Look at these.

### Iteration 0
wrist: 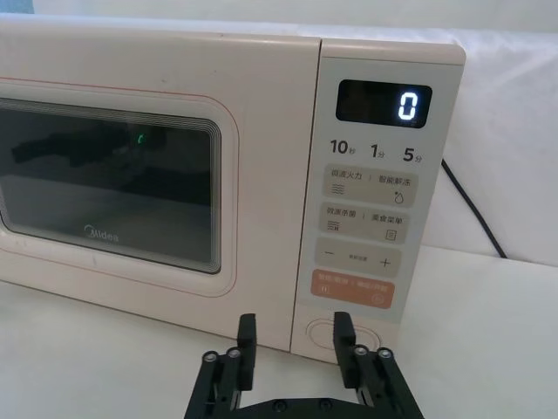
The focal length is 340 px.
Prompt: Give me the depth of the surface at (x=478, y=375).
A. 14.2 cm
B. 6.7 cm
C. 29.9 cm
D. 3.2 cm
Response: C

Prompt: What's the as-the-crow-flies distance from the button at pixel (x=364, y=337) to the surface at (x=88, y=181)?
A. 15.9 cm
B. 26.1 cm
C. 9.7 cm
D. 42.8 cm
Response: B

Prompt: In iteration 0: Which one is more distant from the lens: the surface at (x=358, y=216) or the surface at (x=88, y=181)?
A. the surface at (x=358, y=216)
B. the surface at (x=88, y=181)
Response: B


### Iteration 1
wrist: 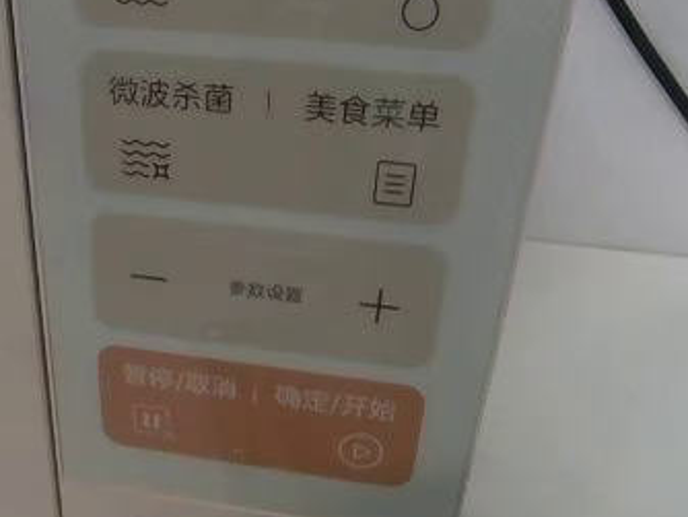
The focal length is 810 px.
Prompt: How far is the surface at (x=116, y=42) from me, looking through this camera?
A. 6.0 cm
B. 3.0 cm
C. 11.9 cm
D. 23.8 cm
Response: C

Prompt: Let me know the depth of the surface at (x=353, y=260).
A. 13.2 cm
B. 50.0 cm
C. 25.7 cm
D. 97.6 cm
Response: A


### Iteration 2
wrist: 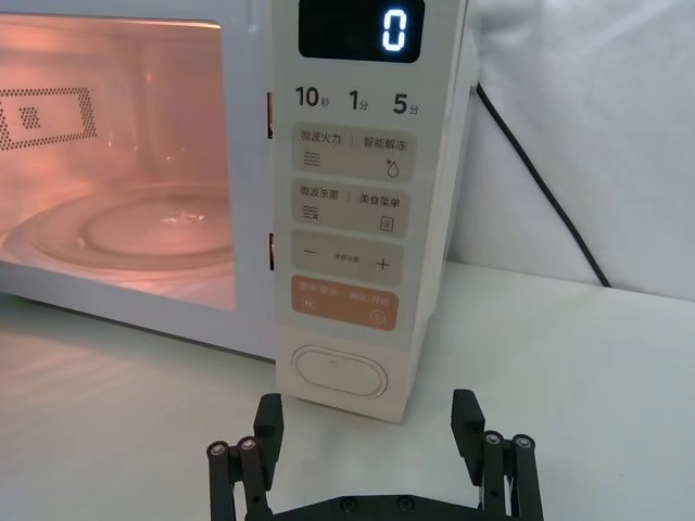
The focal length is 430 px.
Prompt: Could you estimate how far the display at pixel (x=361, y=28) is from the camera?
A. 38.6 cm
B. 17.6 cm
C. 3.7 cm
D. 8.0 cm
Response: B

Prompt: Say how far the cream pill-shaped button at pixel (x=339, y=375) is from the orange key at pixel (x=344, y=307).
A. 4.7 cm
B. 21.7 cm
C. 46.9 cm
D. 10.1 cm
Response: A

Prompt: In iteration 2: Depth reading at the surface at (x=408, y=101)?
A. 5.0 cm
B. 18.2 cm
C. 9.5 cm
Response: B

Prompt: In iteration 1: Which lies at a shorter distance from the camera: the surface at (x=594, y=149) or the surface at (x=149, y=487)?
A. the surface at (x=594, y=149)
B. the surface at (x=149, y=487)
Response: B

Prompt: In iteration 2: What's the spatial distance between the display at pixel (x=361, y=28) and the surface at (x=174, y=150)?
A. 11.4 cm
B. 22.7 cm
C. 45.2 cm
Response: C

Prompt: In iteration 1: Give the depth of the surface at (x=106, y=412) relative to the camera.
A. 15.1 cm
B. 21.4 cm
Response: A

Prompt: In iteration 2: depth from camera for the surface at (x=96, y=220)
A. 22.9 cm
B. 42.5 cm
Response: B

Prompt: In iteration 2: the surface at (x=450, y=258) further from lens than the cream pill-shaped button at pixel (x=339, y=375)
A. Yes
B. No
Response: A

